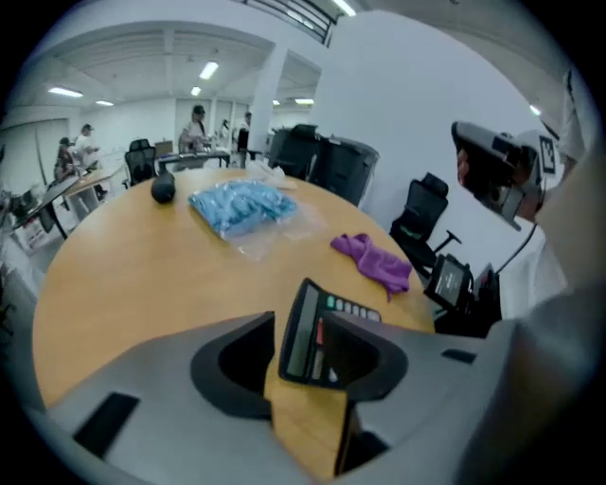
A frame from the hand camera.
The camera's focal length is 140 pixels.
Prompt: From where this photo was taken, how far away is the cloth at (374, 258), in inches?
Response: 10.7 in

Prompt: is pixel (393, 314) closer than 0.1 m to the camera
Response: no

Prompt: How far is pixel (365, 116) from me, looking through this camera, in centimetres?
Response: 142.6 cm

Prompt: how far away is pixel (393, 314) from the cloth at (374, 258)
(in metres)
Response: 0.115 m

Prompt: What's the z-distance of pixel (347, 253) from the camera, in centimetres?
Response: 30.7 cm

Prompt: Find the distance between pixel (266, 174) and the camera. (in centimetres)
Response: 49.1 cm

